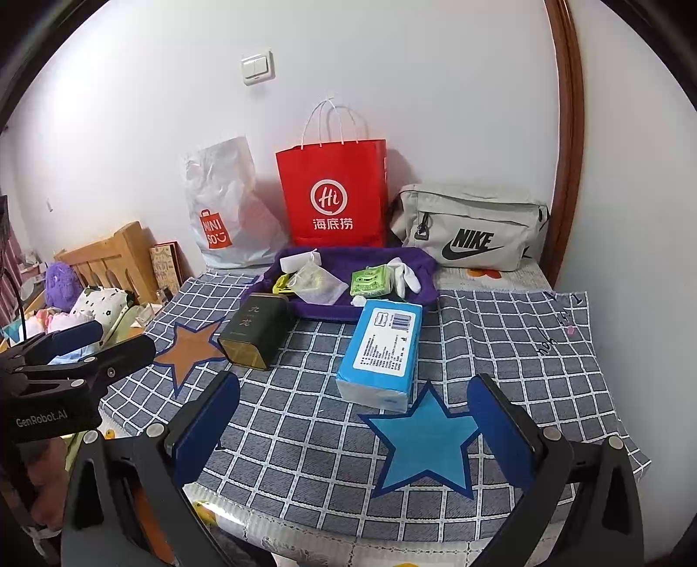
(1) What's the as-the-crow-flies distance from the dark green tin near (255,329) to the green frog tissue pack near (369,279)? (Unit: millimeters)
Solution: Estimated: 229 mm.
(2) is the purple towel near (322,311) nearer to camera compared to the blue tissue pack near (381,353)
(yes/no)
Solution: No.
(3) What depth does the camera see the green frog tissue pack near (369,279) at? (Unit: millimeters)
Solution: It's 501 mm away.
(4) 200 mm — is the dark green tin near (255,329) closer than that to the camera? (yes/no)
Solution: No.
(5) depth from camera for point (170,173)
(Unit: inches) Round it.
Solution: 27 in, roughly.
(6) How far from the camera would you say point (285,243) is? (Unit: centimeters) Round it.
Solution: Maybe 67 cm.
